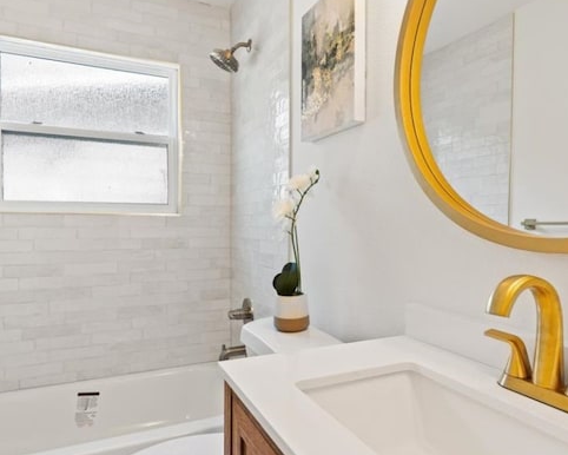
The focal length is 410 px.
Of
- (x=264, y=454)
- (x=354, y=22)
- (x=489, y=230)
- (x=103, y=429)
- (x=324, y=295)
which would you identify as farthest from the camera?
(x=103, y=429)

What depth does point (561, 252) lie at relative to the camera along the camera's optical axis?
2.19 feet

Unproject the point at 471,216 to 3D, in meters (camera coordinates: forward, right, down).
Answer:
(0.85, 0.39, -0.02)

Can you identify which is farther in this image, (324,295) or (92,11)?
(92,11)

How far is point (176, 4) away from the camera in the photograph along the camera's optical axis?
2.48m

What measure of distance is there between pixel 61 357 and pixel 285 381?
1975mm

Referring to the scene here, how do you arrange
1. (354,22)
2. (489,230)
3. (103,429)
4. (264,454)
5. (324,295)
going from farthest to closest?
(103,429) → (324,295) → (354,22) → (489,230) → (264,454)

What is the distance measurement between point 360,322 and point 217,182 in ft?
5.22

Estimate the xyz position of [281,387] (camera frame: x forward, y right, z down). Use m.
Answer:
(0.73, 0.00, 0.28)

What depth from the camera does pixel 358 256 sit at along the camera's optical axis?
1.28 metres

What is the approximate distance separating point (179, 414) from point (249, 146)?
1569 mm

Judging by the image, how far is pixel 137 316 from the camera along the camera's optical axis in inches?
95.3

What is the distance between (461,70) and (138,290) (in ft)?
6.82

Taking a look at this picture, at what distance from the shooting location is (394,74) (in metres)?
1.09

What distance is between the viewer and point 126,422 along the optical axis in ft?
7.44

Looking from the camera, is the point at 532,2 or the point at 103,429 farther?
the point at 103,429

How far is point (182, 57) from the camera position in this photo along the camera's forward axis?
8.23 feet

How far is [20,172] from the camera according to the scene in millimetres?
2253

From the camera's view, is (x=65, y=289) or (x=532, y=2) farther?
(x=65, y=289)

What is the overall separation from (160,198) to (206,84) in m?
0.76

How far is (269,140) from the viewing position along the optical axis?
2046 mm

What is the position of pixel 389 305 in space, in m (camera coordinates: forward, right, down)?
(1.14, 0.30, 0.22)

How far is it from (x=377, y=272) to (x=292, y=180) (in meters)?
0.43
